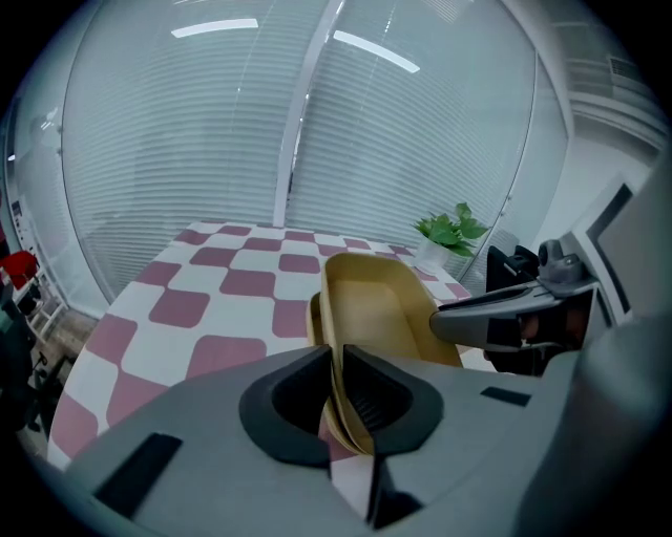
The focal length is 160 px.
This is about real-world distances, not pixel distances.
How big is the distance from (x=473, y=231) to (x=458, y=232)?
1.40 inches

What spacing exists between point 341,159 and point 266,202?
0.253m

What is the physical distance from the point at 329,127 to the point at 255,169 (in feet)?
0.759

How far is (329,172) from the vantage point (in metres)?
0.421

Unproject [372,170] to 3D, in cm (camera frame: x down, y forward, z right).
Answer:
(-30.4, 43.8, 10.8)

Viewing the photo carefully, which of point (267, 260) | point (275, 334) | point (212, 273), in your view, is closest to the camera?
point (275, 334)

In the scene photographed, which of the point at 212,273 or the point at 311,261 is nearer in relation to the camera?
the point at 212,273

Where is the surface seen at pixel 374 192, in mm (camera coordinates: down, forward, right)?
(-248, 480, 120)

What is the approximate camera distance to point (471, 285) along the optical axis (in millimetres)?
932

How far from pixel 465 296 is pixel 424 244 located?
0.193m

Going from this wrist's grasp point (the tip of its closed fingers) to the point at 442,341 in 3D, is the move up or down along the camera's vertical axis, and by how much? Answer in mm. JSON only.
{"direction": "down", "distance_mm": 20}

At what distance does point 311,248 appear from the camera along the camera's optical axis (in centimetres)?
38.3

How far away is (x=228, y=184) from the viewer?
1.190 feet

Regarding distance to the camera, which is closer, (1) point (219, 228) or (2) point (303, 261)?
(2) point (303, 261)

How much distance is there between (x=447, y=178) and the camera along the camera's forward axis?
487 millimetres

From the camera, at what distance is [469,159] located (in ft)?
1.470

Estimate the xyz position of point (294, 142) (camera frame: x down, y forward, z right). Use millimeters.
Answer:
(-318, 328, -108)

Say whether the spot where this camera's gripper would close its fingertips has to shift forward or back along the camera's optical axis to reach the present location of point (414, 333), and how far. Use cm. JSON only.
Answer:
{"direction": "forward", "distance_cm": 4.5}

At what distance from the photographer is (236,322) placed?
17.2 cm

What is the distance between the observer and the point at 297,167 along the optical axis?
0.393 meters

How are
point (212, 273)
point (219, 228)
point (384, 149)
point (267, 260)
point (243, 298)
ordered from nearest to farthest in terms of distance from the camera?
point (243, 298) → point (212, 273) → point (267, 260) → point (219, 228) → point (384, 149)

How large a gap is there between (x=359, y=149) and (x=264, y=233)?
0.363 meters

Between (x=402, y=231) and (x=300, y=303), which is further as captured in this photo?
(x=402, y=231)

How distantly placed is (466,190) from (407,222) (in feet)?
1.077

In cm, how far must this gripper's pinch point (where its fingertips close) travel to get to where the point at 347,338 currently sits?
3.2

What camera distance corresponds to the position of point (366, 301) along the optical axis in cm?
16.8

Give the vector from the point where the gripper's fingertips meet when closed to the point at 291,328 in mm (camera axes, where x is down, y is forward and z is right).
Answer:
(24, 79, -66)
